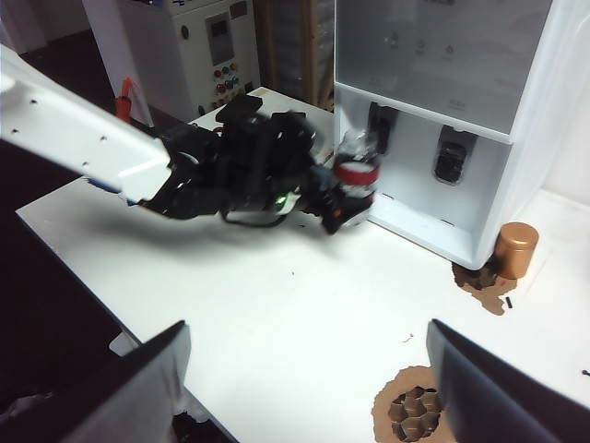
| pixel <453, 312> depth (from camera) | 538 mm |
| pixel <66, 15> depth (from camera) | 3463 mm |
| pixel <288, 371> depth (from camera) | 490 mm |
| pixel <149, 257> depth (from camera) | 633 mm |
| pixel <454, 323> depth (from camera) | 526 mm |
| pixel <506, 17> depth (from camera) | 373 mm |
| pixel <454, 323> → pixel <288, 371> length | 215 mm |
